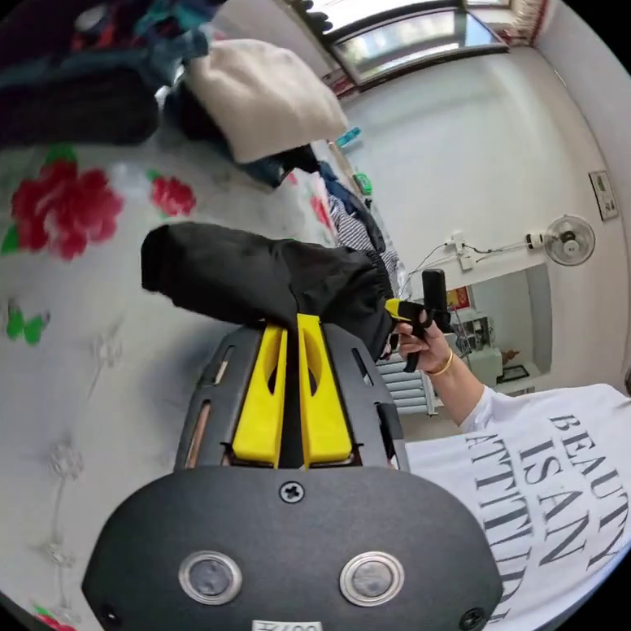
| viewer distance to pixel (441, 147) | 5 feet |
| measured distance pixel (441, 147) to pixel (143, 233) | 7 feet |
| range to pixel (459, 283) | 6 feet |
| pixel (350, 179) ↔ pixel (150, 152) distance | 5 feet |
| measured distance pixel (459, 283) to pixel (195, 143) | 7 feet |
| pixel (195, 143) depth from viewpoint | 1 foot |
| camera range to pixel (350, 179) | 5 feet |
| front-most of pixel (440, 239), pixel (143, 233) | pixel (143, 233) |
